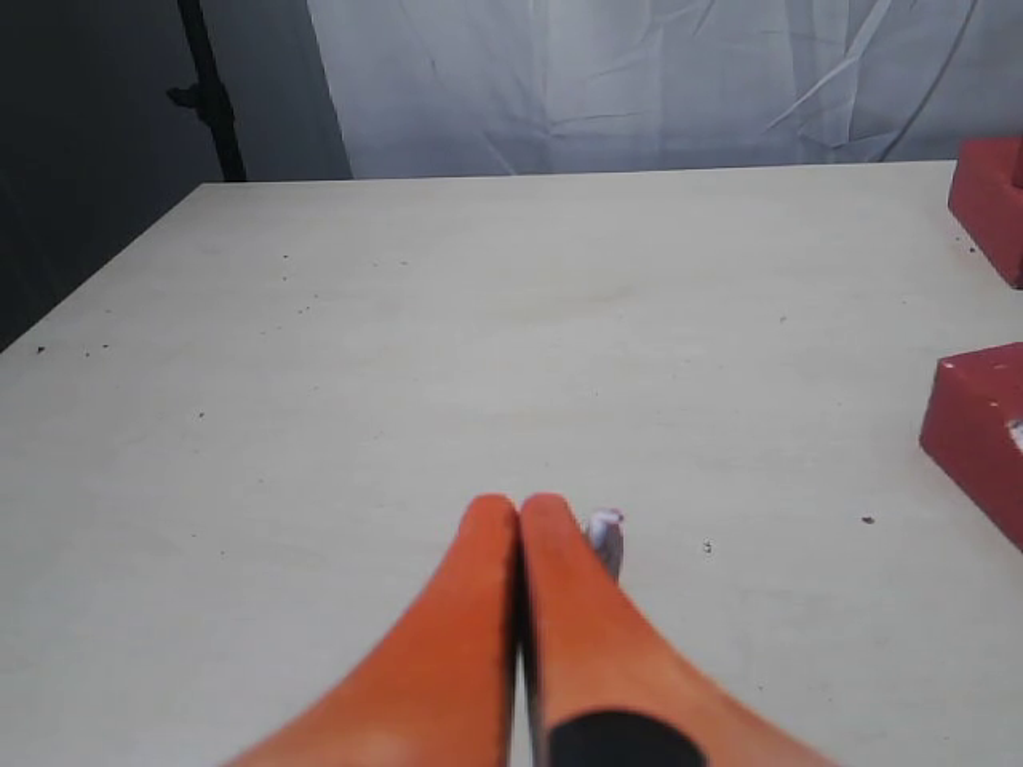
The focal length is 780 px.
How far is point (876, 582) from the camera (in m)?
0.305
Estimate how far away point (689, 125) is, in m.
0.689
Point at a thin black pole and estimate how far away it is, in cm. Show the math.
Position in the image: (210, 88)
Edges: (173, 103), (225, 86)
Apparent span = √((225 - 173)² + (103 - 86)²) = 55 px
Real span ≈ 5.1 cm
Depth = focal length × real span / apparent span = 780 × 5.1 / 55 = 72.3 cm
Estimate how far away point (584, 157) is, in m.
0.721
